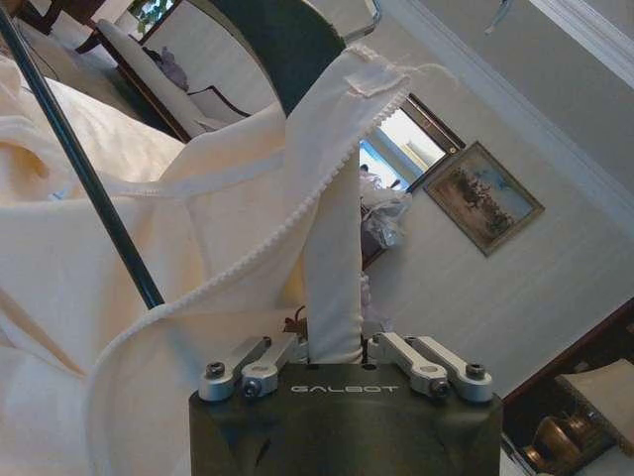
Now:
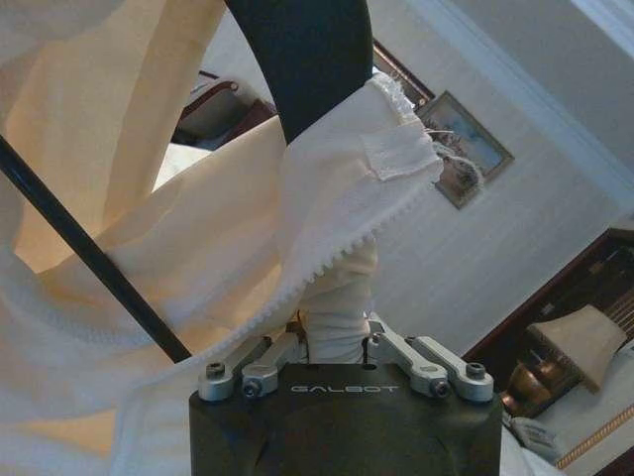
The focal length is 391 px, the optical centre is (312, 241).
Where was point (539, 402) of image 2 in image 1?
[568, 459]
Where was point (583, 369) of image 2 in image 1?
[617, 426]
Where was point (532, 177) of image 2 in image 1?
[563, 228]
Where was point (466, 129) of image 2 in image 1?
[496, 178]
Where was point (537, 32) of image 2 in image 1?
[566, 88]
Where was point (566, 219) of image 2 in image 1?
[600, 273]
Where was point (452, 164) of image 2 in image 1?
[481, 211]
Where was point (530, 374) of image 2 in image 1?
[558, 428]
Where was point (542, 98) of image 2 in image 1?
[573, 152]
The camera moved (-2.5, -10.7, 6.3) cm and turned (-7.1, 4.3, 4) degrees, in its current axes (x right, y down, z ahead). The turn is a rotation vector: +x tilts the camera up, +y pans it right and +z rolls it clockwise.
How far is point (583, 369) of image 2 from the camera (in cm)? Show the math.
In image 1: (617, 426)
Lens distortion: small
Without the rotation = (617, 426) rotated by (7.1, -4.3, -4) degrees = (570, 344)
Parallax in y = 344 - 369 = -25 px
Pixels from centre = 344 - 241 = 103 px
Depth = (focal length · move down - pixels from centre · move ahead) / parallax = (391 · (-10.7) - 103 · 6.3) / (-25) = (-4183.7 - 648.9) / (-25) = -4832.6 / (-25) = 193.3 cm
